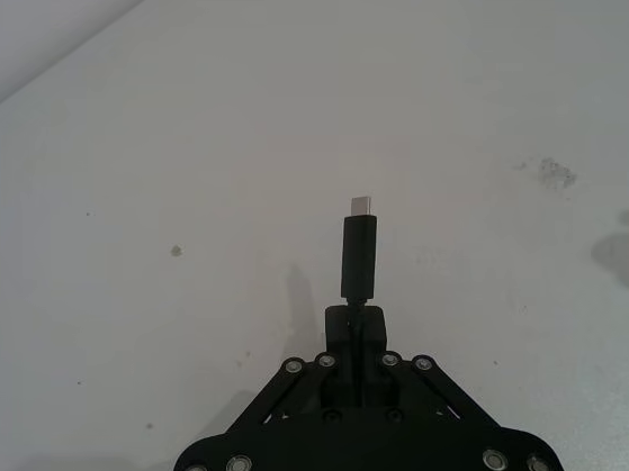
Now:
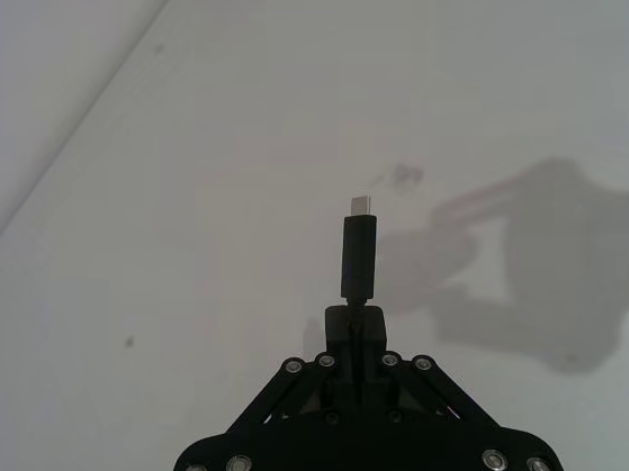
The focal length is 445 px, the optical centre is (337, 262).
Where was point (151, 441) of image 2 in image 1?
[148, 393]
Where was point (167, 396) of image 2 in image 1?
[177, 346]
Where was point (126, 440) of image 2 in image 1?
[118, 383]
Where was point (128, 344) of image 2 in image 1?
[144, 273]
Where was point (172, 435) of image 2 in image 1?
[175, 393]
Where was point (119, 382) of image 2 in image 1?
[124, 314]
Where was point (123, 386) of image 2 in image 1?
[127, 319]
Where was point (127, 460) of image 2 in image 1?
[115, 407]
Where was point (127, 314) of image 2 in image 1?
[150, 238]
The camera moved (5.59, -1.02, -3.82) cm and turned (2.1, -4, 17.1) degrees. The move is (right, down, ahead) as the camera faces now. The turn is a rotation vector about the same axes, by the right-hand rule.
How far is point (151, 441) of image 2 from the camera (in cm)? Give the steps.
Same point in image 1: (148, 393)
Lens distortion: small
Corrected for the turn = (148, 393) rotated by (-2.1, 4, -17.1) degrees = (229, 452)
Shift in x = 229 - 151 = 78 px
Pixels from centre = 229 - 337 = -108 px
Depth = (focal length * move right - pixels from centre * move ahead) / shift = (445 * 5.59 - (-108) * (-3.82)) / 78 = (2487.55 - 412.56) / 78 = 2074.99 / 78 = 26.6 cm
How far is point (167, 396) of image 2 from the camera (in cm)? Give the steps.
Same point in image 1: (177, 346)
Lens distortion: small
Corrected for the turn = (177, 346) rotated by (-2.1, 4, -17.1) degrees = (243, 399)
Shift in x = 243 - 167 = 76 px
Pixels from centre = 243 - 337 = -94 px
Depth = (focal length * move right - pixels from centre * move ahead) / shift = (445 * 5.59 - (-94) * (-3.82)) / 76 = (2487.55 - 359.08) / 76 = 2128.47 / 76 = 28.0 cm
